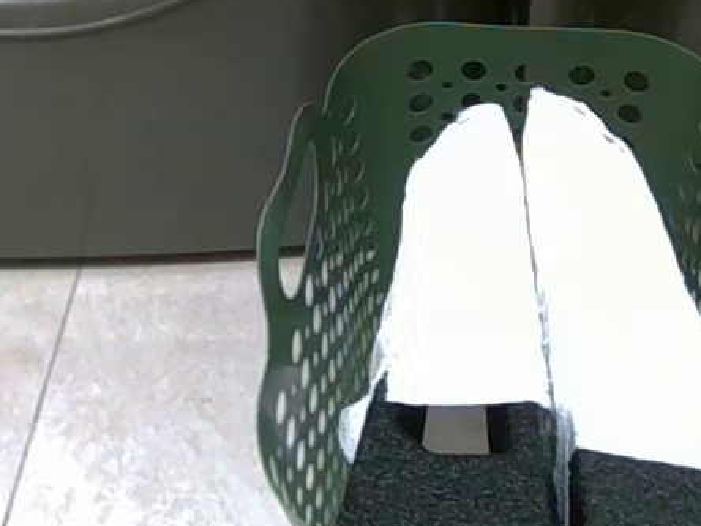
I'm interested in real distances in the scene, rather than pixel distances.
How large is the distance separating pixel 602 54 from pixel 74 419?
525 millimetres

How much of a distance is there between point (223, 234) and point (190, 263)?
0.179 ft

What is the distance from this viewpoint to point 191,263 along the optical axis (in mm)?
986

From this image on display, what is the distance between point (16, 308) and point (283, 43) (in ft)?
1.232

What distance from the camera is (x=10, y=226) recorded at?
941 mm

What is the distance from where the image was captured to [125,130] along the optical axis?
0.845 meters

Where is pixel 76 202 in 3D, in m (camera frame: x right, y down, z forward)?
(-0.237, -0.055, 0.917)

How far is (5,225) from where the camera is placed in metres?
0.941

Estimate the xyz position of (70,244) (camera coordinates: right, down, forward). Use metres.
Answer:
(-0.253, -0.020, 0.962)

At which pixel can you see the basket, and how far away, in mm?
(337,234), 728 mm

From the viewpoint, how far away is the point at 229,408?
888mm

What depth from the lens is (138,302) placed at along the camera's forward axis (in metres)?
0.963

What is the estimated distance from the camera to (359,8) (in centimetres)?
75.8

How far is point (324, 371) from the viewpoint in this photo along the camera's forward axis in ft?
2.204

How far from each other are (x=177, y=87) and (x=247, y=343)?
0.797 ft
